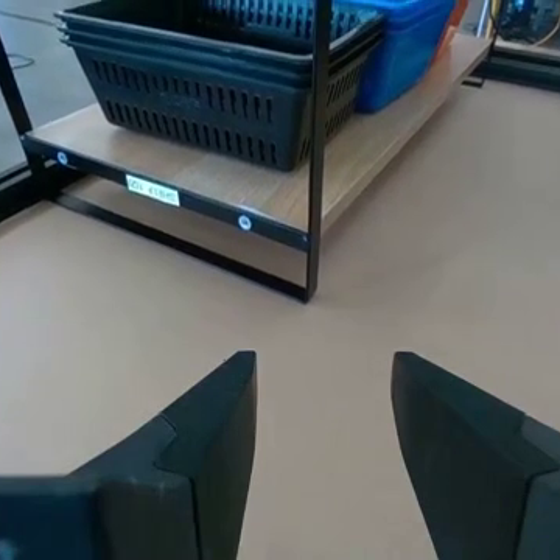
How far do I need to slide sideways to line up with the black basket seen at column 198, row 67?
Left 5.3 cm.

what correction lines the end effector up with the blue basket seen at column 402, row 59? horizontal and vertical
Right 7.5 cm, then up 8.4 cm.

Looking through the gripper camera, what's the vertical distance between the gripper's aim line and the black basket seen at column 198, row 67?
Up 7.2 cm.

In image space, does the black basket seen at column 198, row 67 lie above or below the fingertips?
Above.

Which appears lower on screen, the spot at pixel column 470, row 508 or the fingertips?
The spot at pixel column 470, row 508.

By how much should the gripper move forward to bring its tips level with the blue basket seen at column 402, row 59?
Roughly 28.9 cm.

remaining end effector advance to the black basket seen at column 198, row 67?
Roughly 18.4 cm.

